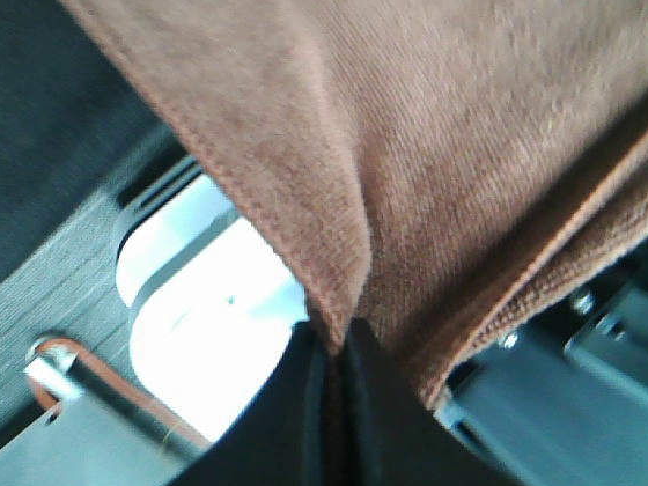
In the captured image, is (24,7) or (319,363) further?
(24,7)

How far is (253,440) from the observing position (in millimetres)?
76

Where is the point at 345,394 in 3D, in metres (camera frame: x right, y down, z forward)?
(0.004, 0.025, 0.096)

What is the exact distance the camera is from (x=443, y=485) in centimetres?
6.6

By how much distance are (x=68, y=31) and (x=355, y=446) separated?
0.716 feet

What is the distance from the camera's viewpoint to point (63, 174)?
0.846 feet

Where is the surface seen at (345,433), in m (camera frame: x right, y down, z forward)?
(0.003, 0.031, 0.094)

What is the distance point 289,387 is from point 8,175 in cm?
20.8

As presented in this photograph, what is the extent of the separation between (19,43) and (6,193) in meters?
0.064

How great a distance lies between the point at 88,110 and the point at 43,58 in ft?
0.086

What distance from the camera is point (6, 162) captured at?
242 mm

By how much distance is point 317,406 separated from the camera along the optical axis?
90 mm

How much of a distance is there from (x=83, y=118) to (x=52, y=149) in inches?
0.76

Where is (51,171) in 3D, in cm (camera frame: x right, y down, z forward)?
(-12.0, -3.2, 25.4)

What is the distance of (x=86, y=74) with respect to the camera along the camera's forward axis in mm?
240

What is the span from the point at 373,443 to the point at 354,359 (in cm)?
2.4

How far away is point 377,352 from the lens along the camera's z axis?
0.336ft

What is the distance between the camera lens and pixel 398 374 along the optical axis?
9.5 centimetres

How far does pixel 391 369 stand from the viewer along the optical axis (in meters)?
0.097

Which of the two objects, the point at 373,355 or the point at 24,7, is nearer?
the point at 373,355
